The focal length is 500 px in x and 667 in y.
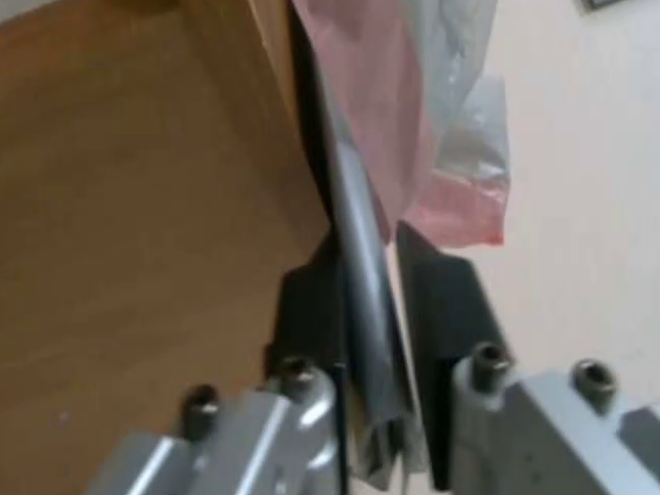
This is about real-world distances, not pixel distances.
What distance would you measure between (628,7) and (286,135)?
444 mm

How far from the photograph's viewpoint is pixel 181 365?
217 millimetres

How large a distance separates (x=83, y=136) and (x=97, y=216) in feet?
0.09

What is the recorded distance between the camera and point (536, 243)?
0.39m

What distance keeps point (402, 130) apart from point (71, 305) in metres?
0.12

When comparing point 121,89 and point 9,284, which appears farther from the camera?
point 9,284

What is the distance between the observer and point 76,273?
157 mm

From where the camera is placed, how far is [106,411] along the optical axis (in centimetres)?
24.7

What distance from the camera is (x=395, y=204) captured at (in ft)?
0.47

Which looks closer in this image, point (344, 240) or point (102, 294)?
point (344, 240)

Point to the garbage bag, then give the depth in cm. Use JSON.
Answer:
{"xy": [375, 288], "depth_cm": 12.2}

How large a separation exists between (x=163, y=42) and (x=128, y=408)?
183 millimetres

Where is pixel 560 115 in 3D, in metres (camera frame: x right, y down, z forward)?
(0.198, -0.086, 0.419)

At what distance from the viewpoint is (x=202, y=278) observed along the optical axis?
0.17 meters

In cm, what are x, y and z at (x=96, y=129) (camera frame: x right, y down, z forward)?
(-5.3, -2.0, 11.2)

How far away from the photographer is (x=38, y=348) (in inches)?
7.53

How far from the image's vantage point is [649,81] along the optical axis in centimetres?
41.1

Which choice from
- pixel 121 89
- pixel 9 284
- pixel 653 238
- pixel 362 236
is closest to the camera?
pixel 121 89
